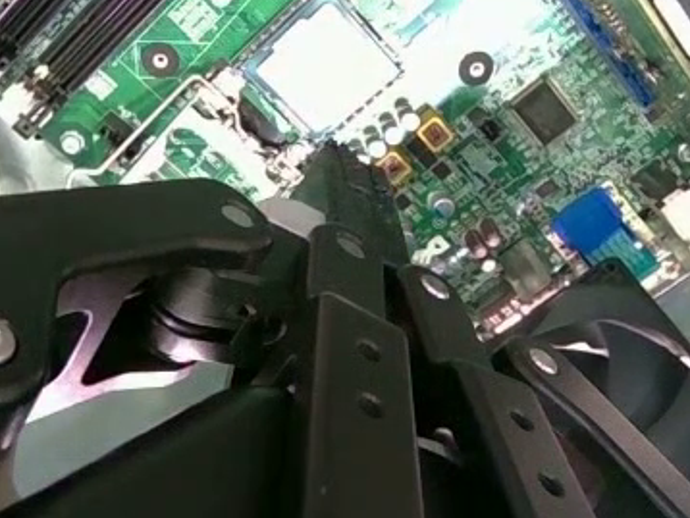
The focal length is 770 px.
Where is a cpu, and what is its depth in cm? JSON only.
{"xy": [328, 62], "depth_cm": 25.0}
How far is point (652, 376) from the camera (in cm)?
20.9
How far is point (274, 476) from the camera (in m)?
0.08
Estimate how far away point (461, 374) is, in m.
0.10
